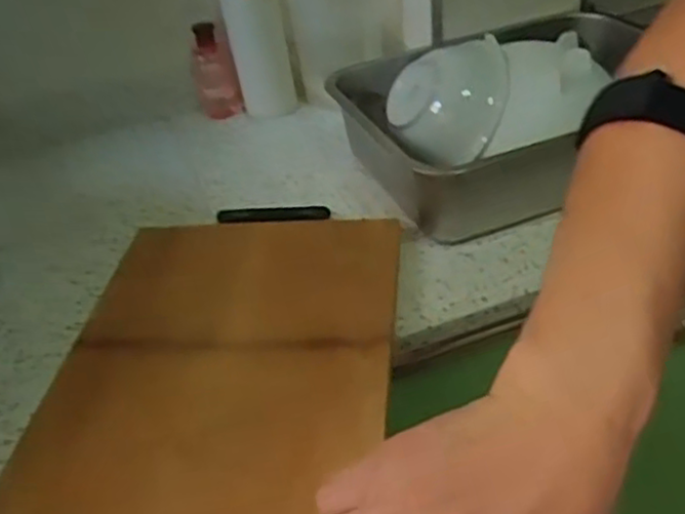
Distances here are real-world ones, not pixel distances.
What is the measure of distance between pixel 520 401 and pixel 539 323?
0.033 metres

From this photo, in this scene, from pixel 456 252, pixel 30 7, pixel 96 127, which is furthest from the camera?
pixel 96 127

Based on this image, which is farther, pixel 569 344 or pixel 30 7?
pixel 30 7

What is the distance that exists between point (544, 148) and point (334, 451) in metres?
0.346

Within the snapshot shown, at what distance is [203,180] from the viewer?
87.1 centimetres

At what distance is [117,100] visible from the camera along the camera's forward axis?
103.0 centimetres

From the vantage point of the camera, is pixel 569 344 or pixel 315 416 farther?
pixel 315 416

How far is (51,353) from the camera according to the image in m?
0.661

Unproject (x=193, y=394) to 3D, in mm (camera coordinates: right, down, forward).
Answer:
(-118, 109, 583)

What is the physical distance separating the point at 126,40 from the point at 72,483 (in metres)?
0.663

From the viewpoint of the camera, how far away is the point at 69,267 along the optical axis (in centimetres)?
77.6

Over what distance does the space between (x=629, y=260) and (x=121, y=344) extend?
466mm

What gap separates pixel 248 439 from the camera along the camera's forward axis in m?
0.544

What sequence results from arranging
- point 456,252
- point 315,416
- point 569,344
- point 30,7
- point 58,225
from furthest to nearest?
point 30,7 → point 58,225 → point 456,252 → point 315,416 → point 569,344

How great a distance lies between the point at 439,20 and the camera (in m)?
1.002

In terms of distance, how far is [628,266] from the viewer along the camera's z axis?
27.9 centimetres

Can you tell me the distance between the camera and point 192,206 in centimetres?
84.5

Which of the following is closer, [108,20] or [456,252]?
[456,252]

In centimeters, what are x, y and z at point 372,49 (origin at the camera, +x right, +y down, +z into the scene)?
(4.4, -30.1, 107.0)

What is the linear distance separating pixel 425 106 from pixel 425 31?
327 millimetres

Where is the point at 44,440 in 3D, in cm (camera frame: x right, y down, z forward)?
(-22.5, 13.9, 55.5)

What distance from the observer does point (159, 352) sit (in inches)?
24.32
